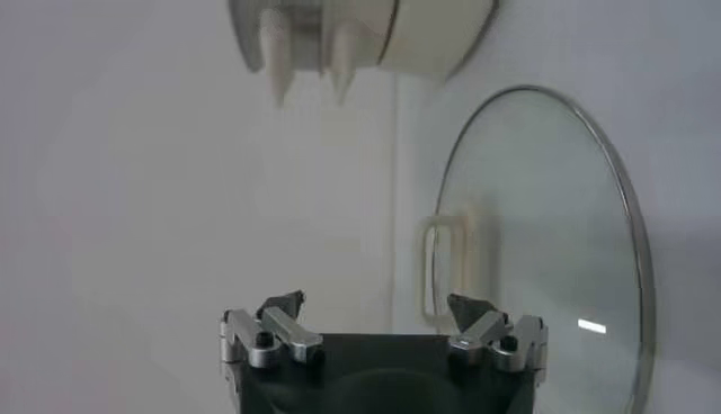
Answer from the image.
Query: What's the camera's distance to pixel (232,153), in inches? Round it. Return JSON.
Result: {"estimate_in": 26}
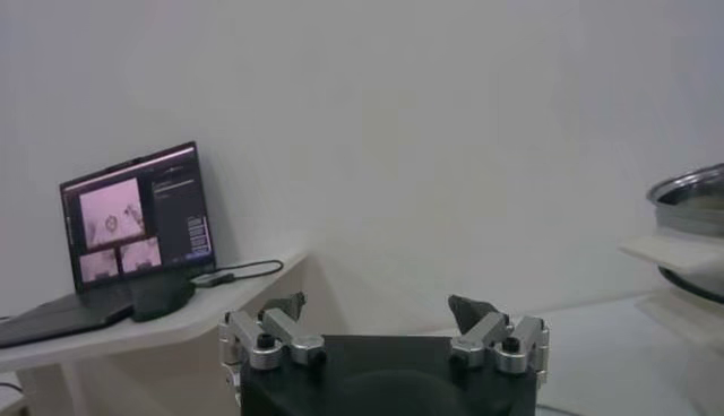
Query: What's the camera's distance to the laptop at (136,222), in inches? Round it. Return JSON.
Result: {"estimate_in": 30}
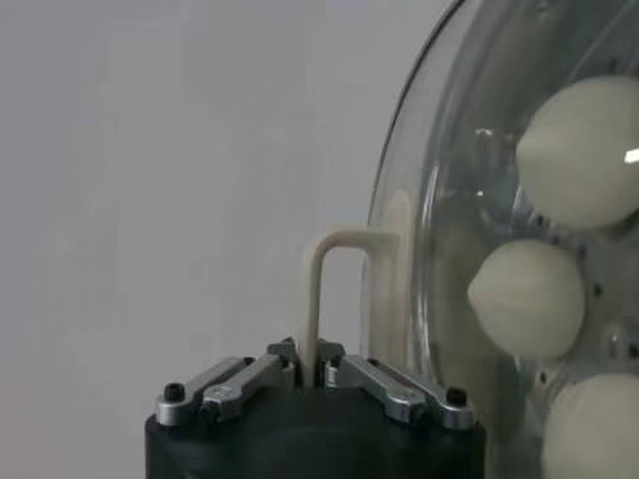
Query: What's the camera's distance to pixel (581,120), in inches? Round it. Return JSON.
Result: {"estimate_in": 9}
